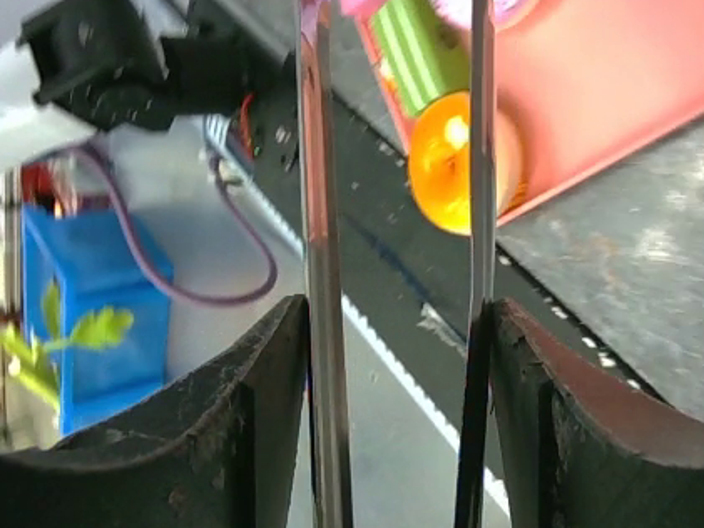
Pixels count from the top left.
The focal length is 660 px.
Operator: Quick one: the point at (323,318) nearer the lens than the point at (365,224)? Answer yes or no.
Robot: Yes
Operator: Tell me the distance from the viewpoint to the point at (415,527). In inches, please. Write numbers in words.
Robot: Eighteen inches
Operator: Find the distance between the point at (572,239) and the camera. In inches, please. Write numbers in words.
Robot: Twelve inches
Operator: Seen from the camera, which is farther off, the point at (126,14) or the point at (265,426)?
Robot: The point at (126,14)
